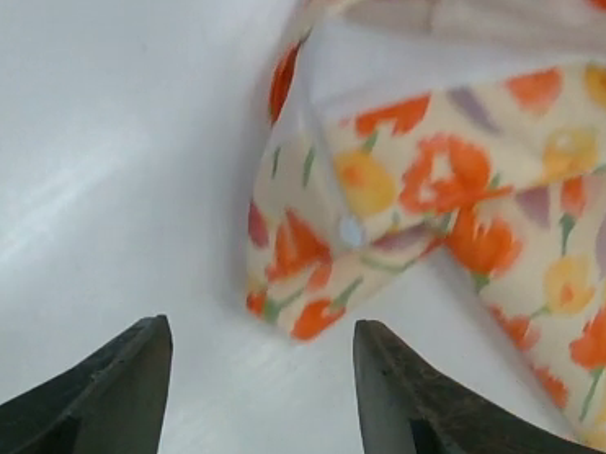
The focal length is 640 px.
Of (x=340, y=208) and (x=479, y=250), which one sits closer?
(x=340, y=208)

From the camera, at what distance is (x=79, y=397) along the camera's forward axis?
9.3 cm

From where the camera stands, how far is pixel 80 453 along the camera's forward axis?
0.086 metres

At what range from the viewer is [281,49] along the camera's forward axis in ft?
0.963

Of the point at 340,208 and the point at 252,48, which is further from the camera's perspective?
the point at 252,48

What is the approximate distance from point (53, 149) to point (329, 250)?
0.421 ft

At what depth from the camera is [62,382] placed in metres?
0.100

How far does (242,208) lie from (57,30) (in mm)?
110

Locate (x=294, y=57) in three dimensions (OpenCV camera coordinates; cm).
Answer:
(-0.4, -7.0, 27.1)

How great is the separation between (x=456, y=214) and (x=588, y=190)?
7.0 cm

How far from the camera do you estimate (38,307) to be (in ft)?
0.918

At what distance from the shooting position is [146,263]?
0.288 metres

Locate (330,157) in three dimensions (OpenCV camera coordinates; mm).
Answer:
(10, -26, 245)

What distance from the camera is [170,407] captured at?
0.295 m

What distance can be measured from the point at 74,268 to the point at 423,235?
0.157 meters

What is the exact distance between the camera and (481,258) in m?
0.291
